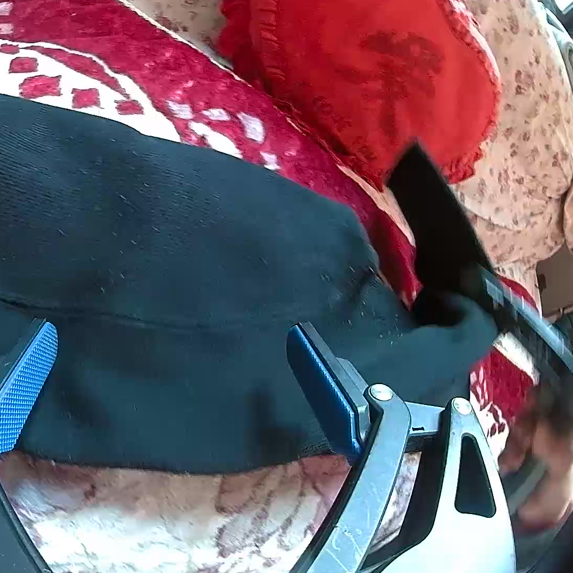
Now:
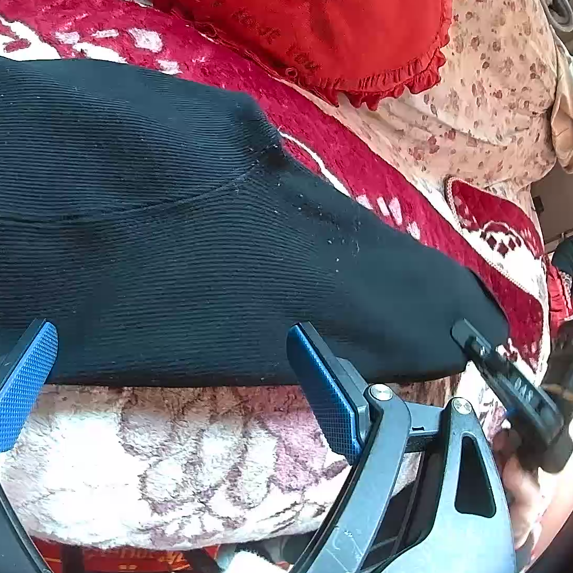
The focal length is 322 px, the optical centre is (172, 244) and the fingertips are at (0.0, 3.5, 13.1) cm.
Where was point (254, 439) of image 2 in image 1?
[306, 496]
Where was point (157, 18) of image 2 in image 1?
[252, 97]
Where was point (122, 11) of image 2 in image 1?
[224, 85]
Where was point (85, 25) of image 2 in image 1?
[194, 98]
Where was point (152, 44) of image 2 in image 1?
[258, 134]
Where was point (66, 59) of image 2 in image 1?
[189, 145]
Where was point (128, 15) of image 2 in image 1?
[230, 92]
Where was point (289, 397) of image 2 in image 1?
[335, 464]
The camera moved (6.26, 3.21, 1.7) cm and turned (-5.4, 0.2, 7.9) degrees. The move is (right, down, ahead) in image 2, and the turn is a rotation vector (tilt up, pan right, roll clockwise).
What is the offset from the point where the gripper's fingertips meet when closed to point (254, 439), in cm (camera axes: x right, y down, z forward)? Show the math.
Match in image 1: (306, 496)
Lens distortion: too large to triangulate
Estimated depth ~ 14.4 cm
Right of the camera ~ 4.4 cm
Down from the camera ~ 10.3 cm
Offset = (right, down, depth) - fingertips = (4.4, 10.3, 14.4) - (0.0, 3.5, 13.1) = (4.4, 6.8, 1.3) cm
Between the fingers? no
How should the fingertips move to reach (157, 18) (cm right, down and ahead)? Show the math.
Match in image 1: (252, 97)
Lens distortion: too large to triangulate
Estimated depth ~ 22.2 cm
Right of the camera ~ -1.3 cm
Down from the camera ~ -19.0 cm
Offset = (right, down, depth) - fingertips = (-1.3, -19.0, 22.2) - (0.0, 3.5, 13.1) = (-1.3, -22.5, 9.1) cm
Between the fingers? no
